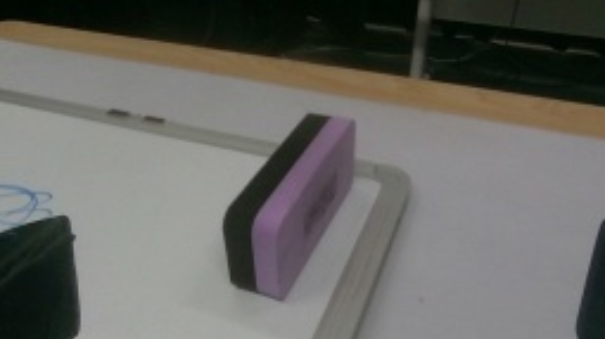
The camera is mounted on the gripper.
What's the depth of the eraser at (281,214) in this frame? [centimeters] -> 23.2 centimeters or so.
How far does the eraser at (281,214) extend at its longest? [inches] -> 4.3 inches, roughly.
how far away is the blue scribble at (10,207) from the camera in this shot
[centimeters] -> Depth: 32.7 centimeters.
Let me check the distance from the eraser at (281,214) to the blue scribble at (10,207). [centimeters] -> Around 19.5 centimeters, point to point.
